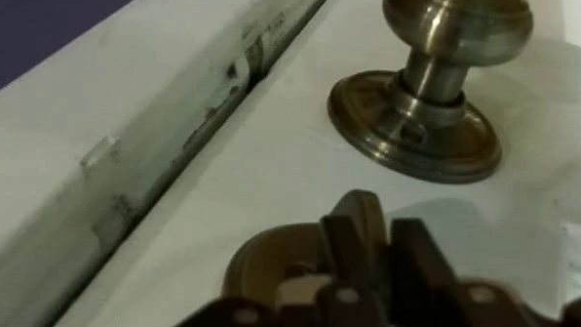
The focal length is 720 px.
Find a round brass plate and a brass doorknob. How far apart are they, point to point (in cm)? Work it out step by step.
Round brass plate: at (448, 155), depth ≈ 25.6 cm
Brass doorknob: at (457, 14), depth ≈ 23.5 cm
Offset across the image ≈ 4.6 cm
Depth offset = 25.6 - 23.5 = 2.1 cm
Total distance = √(offset across the image² + depth offset²) = √(4.6² + 2.1²) = 5.1 cm
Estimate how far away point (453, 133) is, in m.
0.26
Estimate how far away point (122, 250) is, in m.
0.19
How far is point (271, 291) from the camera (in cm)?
17.9
